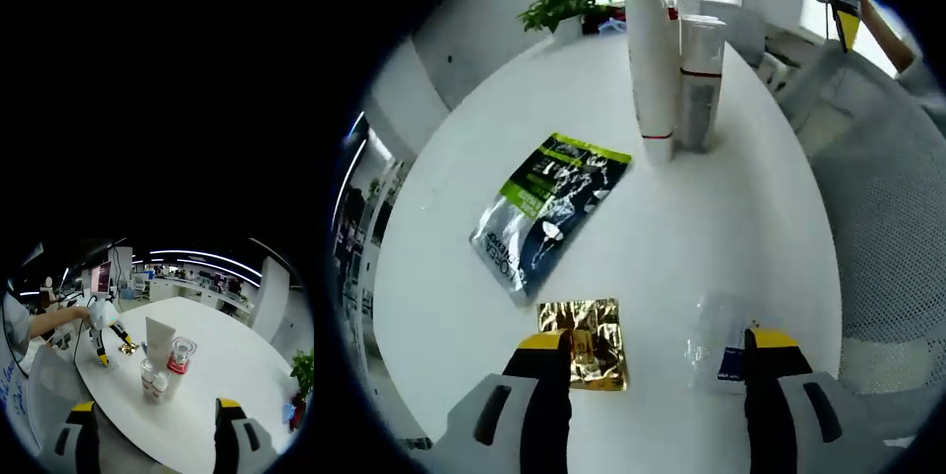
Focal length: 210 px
1. Estimate the distance from the camera to the green-and-silver pouch at pixel (x=544, y=209). I need it in centimetres.
16.6cm
2. What's the camera's distance to the white tube at pixel (x=650, y=74)? I need it in centimetres.
9.5cm
3. Quick one: the white desk at pixel (x=749, y=208) nearer the lens than the gold sachet at pixel (x=583, y=344)? Yes or no?
No
4. does the surface at (x=555, y=184) sit closer to the lens than the surface at (x=517, y=319) does
Yes or no?
No
5. Give me the range from the camera to the surface at (x=735, y=163). I need it in centimetres.
17.1cm
6. Camera-to-surface at (x=615, y=260) range? I need it in centimetres.
14.6cm
7. what depth is the surface at (x=498, y=223) at
I need it in centimetres.
16.7cm
